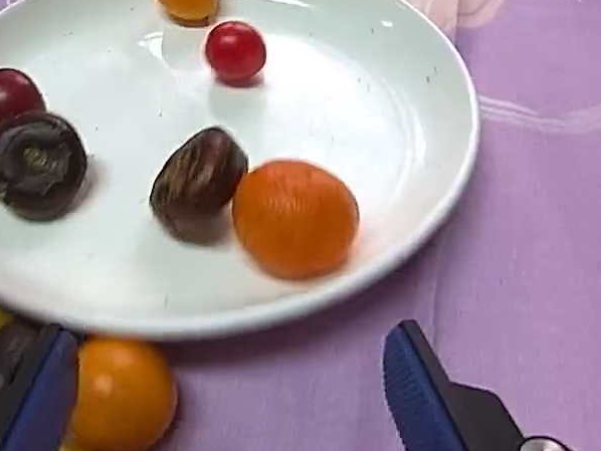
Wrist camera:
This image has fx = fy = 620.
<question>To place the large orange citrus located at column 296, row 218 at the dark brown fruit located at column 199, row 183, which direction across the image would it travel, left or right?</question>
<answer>left</answer>
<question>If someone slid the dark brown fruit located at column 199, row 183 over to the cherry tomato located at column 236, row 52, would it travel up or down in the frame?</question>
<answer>up</answer>
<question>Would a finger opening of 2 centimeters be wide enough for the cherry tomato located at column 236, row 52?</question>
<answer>no</answer>
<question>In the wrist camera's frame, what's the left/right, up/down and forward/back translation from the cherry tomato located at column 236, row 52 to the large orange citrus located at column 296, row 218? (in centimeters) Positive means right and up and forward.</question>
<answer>[2.0, -7.3, -8.7]</answer>
